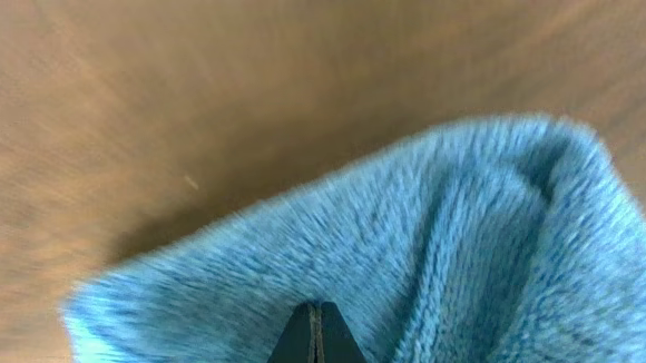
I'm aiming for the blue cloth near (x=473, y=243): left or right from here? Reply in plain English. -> To center on the blue cloth, the arm must translate right.
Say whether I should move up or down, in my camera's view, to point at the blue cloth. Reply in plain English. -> To point right at the blue cloth, the image-frame shift for the gripper is up.
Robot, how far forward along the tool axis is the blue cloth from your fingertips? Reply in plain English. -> Moving straight along its axis, the tool tip reaches the level of the blue cloth after 1.8cm.
